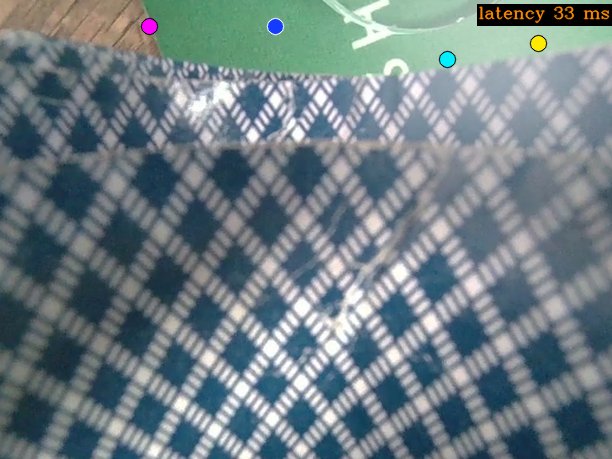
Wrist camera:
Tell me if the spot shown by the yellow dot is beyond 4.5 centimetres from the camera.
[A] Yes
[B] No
A
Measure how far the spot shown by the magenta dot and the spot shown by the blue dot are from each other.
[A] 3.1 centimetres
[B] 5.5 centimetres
A
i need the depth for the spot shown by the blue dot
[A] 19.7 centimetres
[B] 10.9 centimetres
B
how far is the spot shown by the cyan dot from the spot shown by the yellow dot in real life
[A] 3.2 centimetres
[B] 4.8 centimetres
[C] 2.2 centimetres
C
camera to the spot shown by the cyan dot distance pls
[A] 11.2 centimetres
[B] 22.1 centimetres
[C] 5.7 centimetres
A
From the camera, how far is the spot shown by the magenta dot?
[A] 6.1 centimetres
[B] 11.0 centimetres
B
